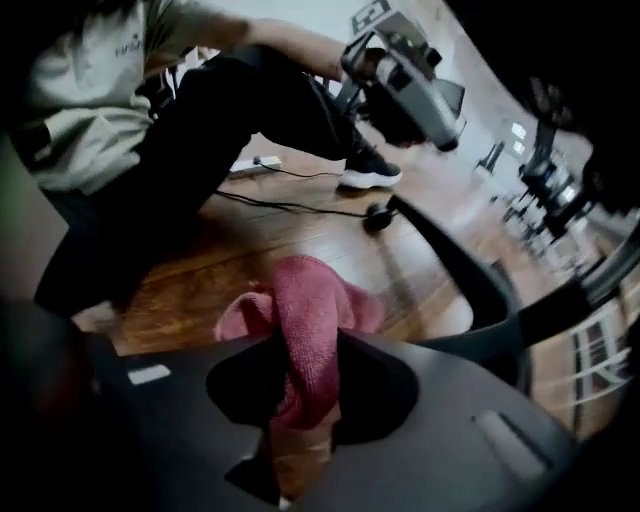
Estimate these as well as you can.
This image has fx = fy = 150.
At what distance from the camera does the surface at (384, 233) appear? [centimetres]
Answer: Roughly 37.2 cm.
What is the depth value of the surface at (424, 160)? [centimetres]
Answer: Roughly 102.6 cm.
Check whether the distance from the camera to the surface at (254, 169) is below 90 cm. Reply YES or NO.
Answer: YES.
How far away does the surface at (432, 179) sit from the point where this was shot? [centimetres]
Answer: Roughly 74.8 cm.
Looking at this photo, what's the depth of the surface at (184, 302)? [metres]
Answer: Roughly 0.206 m.
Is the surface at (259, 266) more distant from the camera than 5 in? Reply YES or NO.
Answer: YES.
